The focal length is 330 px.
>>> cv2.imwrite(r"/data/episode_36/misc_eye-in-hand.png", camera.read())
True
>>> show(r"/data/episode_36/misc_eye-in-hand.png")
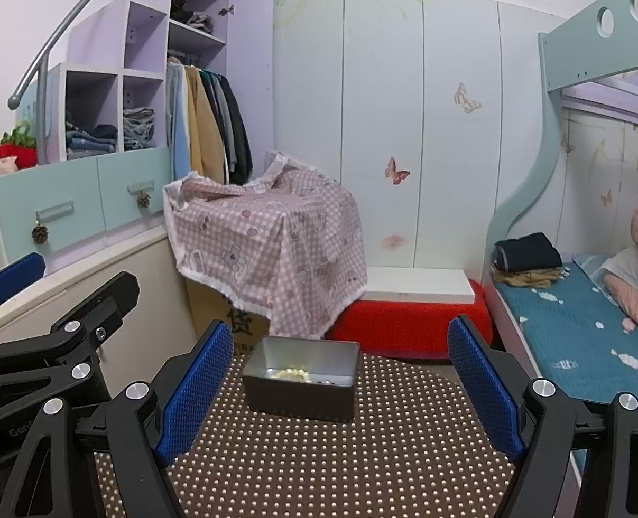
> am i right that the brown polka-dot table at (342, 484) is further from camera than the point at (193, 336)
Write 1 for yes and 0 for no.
0
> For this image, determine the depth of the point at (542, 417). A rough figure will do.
6 centimeters
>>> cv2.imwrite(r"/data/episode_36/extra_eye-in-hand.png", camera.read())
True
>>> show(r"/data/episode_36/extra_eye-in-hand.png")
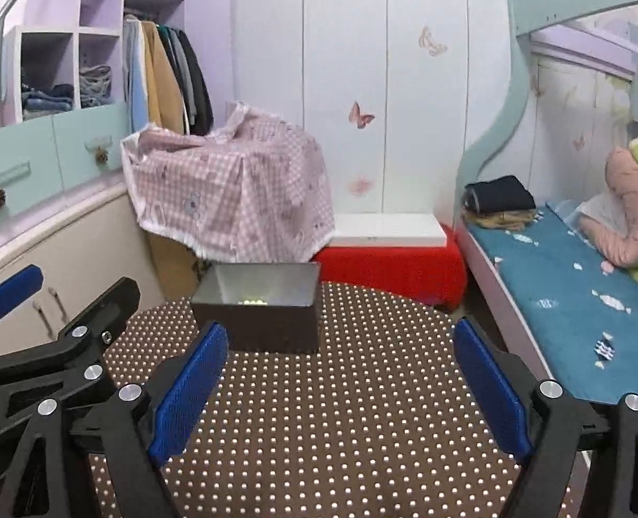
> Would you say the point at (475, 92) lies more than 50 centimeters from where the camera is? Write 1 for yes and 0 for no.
1
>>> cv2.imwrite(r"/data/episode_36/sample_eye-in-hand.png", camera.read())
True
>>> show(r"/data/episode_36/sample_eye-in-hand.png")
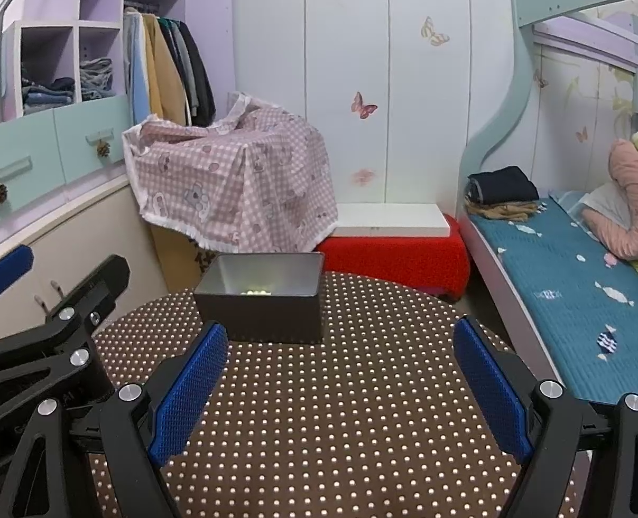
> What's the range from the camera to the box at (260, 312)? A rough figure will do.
35 centimeters
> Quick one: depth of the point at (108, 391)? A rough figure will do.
9 centimeters
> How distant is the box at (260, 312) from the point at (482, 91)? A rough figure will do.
155 centimeters
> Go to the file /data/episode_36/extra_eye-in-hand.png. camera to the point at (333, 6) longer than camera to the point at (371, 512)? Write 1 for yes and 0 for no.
1
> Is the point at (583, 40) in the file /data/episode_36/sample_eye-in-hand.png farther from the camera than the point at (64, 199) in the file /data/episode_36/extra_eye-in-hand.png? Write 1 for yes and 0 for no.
1
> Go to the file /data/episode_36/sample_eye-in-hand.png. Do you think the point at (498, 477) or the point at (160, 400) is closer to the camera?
the point at (160, 400)
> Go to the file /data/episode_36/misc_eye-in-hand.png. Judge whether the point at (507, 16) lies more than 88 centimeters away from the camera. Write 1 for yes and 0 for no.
1
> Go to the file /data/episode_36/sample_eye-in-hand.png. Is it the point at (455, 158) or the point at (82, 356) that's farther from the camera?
the point at (455, 158)
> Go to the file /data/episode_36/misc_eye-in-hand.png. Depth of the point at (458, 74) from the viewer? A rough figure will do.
131 centimeters
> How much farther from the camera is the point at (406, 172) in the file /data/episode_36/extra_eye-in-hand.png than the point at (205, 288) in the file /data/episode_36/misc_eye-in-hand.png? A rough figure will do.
42 centimeters
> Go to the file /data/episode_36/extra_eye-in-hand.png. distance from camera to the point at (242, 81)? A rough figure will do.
144 centimeters
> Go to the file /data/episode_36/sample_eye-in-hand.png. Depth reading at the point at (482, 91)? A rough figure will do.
130 centimeters
